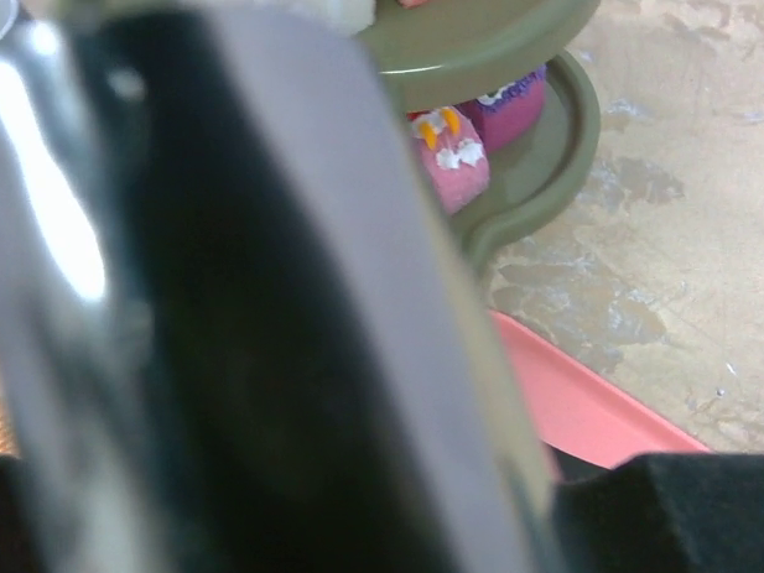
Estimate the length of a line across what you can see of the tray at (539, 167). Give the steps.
Actual size ≈ 4.9 cm
Opposite edges: (503, 149), (575, 195)
Apparent size = sqrt((575 - 503)^2 + (195 - 149)^2) = 85 px
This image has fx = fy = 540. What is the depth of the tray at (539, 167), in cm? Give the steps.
Distance = focal length * actual size / apparent size = 540 * 4.9 / 85 = 31.1 cm
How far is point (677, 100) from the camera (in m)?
0.308
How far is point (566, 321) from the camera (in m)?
0.269
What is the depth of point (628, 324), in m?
0.262
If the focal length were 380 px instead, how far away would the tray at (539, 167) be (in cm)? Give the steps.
Distance = focal length * actual size / apparent size = 380 * 4.9 / 85 = 21.9 cm
